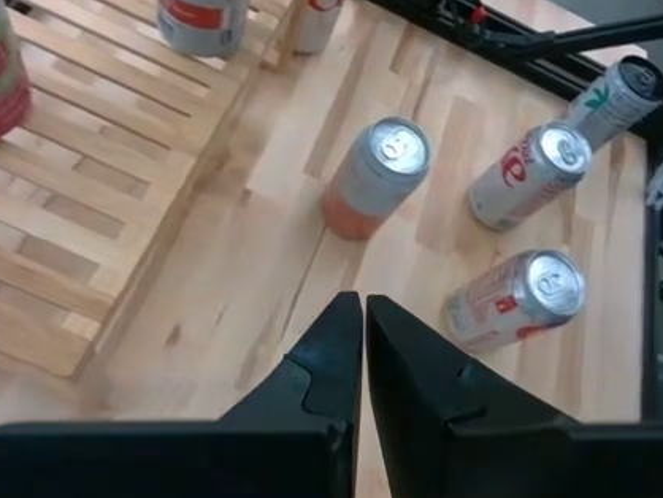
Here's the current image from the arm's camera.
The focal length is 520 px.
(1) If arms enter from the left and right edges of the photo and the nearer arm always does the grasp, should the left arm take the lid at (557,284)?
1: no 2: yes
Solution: 1: no
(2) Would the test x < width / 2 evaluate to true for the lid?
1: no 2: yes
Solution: 1: no
